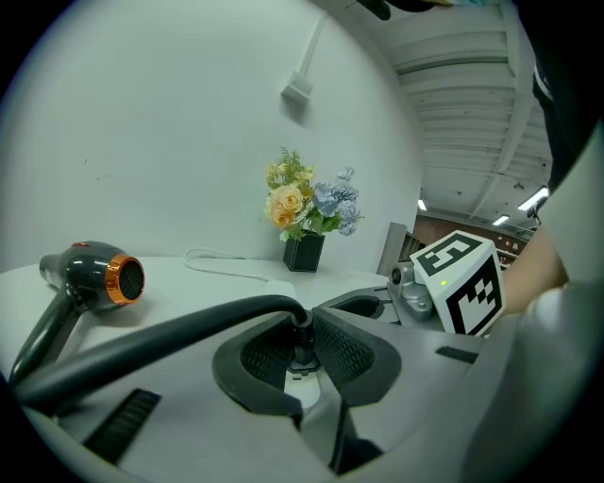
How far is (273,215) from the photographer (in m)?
0.255

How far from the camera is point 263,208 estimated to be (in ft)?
1.420

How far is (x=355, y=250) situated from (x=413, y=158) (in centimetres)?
140.5

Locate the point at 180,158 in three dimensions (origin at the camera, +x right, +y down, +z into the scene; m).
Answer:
(-0.302, -0.206, 0.263)

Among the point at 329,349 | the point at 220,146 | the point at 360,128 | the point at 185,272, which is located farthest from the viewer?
the point at 360,128

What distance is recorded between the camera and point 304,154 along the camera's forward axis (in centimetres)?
46.1

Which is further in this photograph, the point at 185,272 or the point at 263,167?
the point at 263,167

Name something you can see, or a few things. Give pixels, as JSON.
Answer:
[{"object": "thick black cord", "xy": [161, 339]}]

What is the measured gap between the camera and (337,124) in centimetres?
50.3

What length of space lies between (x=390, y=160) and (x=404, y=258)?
36.14 inches

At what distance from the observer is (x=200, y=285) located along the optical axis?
0.245 m

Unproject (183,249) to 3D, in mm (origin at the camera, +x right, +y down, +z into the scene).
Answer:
(-322, 23, 325)

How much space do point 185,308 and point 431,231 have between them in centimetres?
618.2

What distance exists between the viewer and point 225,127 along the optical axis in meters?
0.299

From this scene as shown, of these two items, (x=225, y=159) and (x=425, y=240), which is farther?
(x=425, y=240)

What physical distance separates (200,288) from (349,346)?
28.6cm

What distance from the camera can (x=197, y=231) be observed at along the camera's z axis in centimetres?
33.7

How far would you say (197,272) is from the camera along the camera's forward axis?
11.27 inches
